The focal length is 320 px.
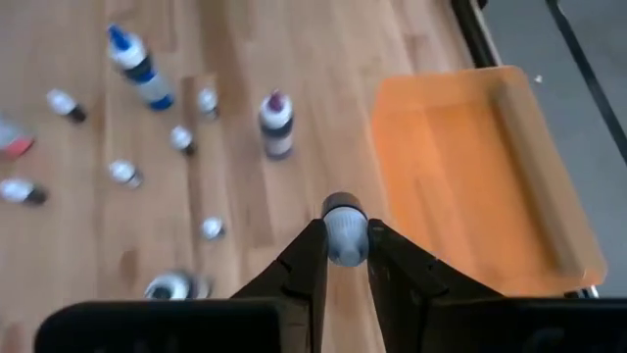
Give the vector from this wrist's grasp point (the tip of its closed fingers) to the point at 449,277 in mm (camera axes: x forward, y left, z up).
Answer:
(-44, -17, -2)

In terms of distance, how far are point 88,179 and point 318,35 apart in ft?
1.11

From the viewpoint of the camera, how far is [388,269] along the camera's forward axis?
0.08 metres

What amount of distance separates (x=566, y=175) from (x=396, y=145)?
186 millimetres

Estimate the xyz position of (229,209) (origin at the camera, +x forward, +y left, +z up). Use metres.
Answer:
(0.357, 0.098, -0.036)

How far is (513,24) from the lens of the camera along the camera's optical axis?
159.8cm

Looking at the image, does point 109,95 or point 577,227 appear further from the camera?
point 109,95

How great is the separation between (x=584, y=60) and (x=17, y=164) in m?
2.15

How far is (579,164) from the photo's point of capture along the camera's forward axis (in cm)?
137.8

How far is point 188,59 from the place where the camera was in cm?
40.8

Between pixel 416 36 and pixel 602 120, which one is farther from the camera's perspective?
pixel 602 120

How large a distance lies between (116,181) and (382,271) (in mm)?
363

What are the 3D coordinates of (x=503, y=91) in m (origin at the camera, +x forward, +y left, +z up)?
(0.402, -0.238, 0.110)

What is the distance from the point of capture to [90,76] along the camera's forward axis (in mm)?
385

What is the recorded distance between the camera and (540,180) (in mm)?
374

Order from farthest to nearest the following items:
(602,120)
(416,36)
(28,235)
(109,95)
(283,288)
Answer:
1. (602,120)
2. (416,36)
3. (109,95)
4. (28,235)
5. (283,288)

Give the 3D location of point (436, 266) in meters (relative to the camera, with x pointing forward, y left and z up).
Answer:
(0.070, -0.026, -0.020)

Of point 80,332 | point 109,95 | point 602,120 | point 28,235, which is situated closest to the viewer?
point 80,332

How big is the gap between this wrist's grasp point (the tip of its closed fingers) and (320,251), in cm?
3.0

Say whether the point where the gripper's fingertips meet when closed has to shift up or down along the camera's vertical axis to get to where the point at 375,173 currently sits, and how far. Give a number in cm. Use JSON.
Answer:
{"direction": "up", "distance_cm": 2.4}

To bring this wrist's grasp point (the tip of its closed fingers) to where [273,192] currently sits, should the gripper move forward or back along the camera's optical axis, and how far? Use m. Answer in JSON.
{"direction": "forward", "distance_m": 0.259}

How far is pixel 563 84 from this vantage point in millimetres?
1507

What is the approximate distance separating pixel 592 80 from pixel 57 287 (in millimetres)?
2095

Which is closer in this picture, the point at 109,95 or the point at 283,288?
the point at 283,288

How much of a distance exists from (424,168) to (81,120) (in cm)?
41.6

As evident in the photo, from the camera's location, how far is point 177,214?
0.35 m

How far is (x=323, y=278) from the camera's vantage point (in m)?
0.08
